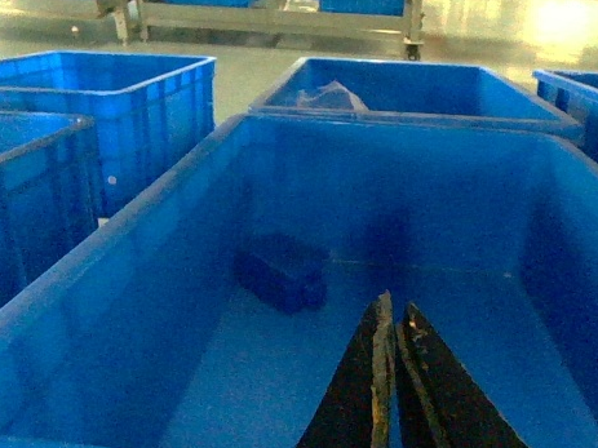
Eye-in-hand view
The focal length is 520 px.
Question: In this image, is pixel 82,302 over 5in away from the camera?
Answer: Yes

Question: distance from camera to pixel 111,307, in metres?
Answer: 0.263

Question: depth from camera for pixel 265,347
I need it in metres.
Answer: 0.441

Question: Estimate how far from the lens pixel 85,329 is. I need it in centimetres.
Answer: 23.9

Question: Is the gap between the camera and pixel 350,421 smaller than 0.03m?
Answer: No

